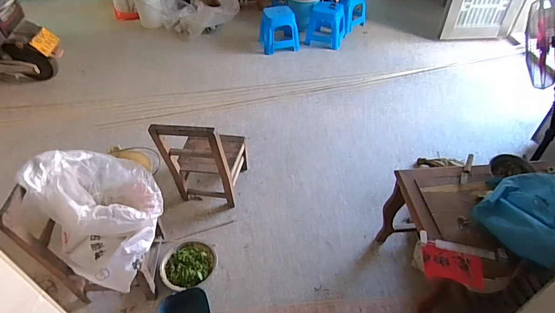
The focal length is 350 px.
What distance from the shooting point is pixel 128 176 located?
4.679 feet

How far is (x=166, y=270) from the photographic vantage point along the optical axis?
1.59 meters

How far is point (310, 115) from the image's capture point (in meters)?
2.49

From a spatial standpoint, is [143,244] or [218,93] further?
[218,93]

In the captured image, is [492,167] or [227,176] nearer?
[492,167]

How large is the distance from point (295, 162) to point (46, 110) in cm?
181.2

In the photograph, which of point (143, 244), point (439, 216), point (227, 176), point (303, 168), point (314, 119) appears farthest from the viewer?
point (314, 119)

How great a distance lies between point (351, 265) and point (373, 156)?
785 millimetres

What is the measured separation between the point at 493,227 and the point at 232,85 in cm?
208.0

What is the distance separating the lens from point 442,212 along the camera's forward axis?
1285 mm

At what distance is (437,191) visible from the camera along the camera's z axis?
54.17 inches

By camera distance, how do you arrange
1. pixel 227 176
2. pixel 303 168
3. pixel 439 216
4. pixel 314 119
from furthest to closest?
pixel 314 119 → pixel 303 168 → pixel 227 176 → pixel 439 216

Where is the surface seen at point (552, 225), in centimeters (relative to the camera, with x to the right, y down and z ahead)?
(87.9, 22.1, 111.0)

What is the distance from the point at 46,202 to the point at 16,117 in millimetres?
1549

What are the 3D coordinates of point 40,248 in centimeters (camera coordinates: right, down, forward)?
(-85.6, 33.1, 125.8)

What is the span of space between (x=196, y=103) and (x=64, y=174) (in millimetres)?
1345

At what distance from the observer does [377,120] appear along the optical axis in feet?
8.14

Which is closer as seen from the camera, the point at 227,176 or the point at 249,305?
the point at 249,305

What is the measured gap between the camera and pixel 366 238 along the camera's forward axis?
1762 mm

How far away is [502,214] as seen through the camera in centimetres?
118.6

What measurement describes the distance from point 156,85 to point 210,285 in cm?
173.1

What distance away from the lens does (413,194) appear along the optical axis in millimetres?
1364

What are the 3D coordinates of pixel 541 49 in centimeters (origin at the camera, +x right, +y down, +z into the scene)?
(122.8, -49.5, 161.7)
